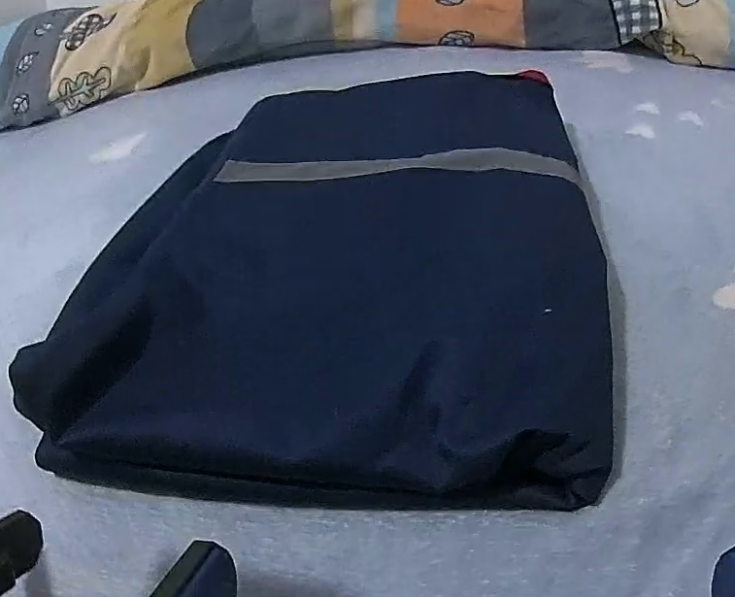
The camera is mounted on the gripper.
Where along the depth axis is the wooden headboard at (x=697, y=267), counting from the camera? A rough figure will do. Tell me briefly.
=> I can't see the wooden headboard here.
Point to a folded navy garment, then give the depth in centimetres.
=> (x=342, y=313), 25 centimeters
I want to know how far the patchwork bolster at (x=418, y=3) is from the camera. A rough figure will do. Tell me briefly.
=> Roughly 70 centimeters.
